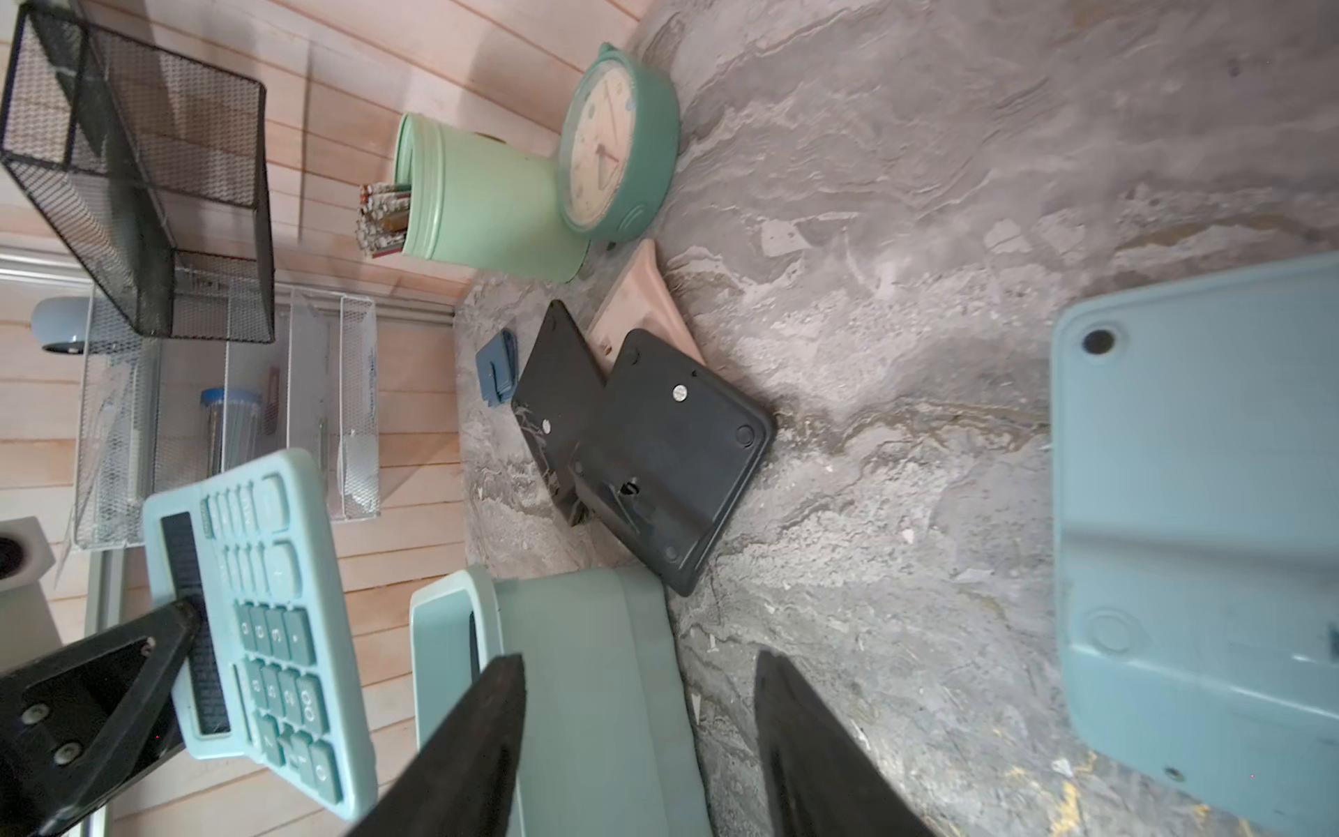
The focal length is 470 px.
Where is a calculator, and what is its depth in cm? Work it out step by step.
Location: (239, 542)
Endpoints: (225, 471), (281, 776)
Apparent size = sqrt((281 - 225)^2 + (776 - 471)^2) = 310 px
Physical size ≈ 11.5 cm
Distance from the camera = focal length * physical size / apparent size = 470 * 11.5 / 310 = 17.4 cm
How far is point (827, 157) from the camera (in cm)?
24.9
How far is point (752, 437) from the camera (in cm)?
27.2
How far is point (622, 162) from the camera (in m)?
0.341
